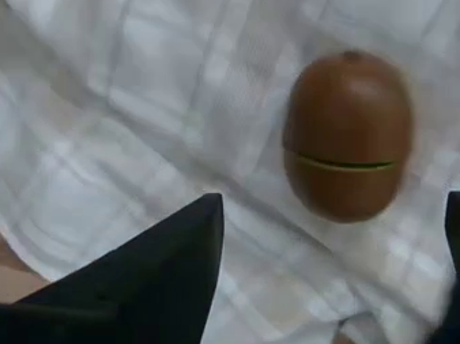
Q: Moving the brown ball toward the white plaid cloth at pixel (94, 26): is that a move to the left or to the right in this view?
1. right
2. left
A: 2.
Q: What vertical direction in the picture is the brown ball from the white plaid cloth at pixel (94, 26), up or down?
1. down
2. up
A: 1.
Q: Is the brown ball slimmer than 8 cm?
1. No
2. Yes
A: 2.
